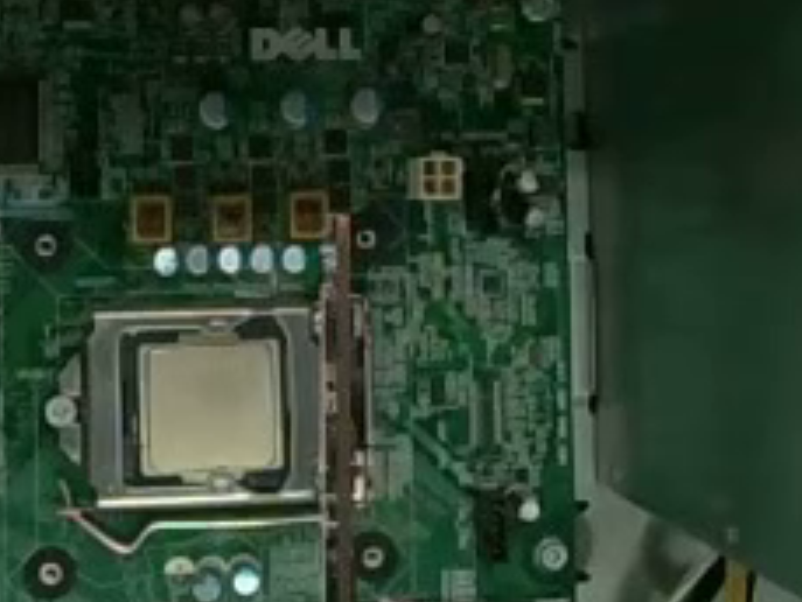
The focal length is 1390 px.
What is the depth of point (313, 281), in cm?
32.8
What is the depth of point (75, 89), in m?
0.325
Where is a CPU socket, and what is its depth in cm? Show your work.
Position in the image: (204, 407)
Endpoints: (188, 308), (198, 507)
Size in the image = √((198 - 188)² + (507 - 308)²) = 199 px
Real size ≈ 4.6 cm
Depth = focal length · real size / size in the image = 1390 · 4.6 / 199 = 32.1 cm
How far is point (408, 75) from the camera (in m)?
0.334
